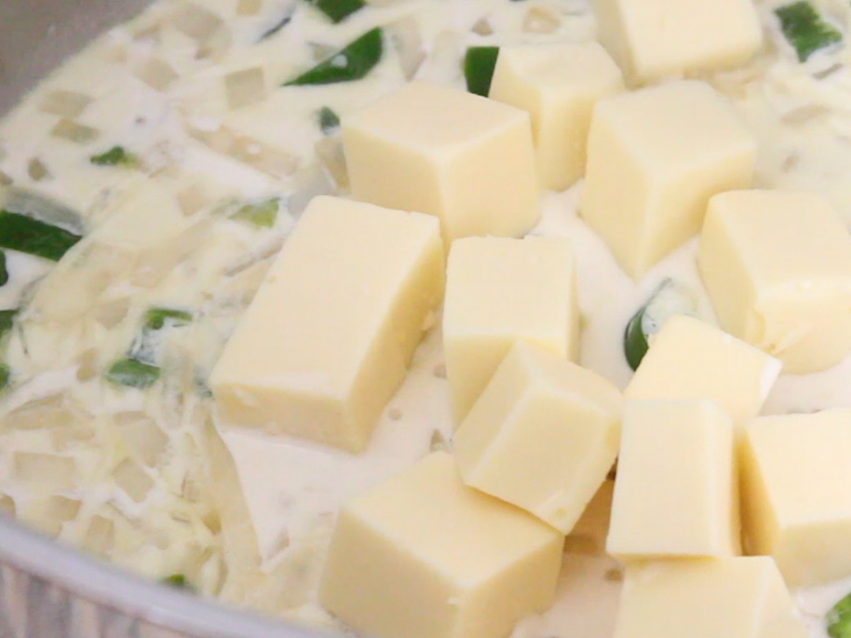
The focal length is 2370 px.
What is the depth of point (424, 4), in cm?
36.8
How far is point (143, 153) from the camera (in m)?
0.348
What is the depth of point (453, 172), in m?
0.324
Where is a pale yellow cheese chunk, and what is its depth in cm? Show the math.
Position in the image: (333, 324)
Edge pixels: (261, 429), (408, 214)
Span in pixels = sqrt((408 - 261)^2 + (429 - 214)^2) = 260 px
Actual span ≈ 3.4 cm
Depth = focal length * actual span / span in pixels = 2370 * 3.4 / 260 = 31.0 cm
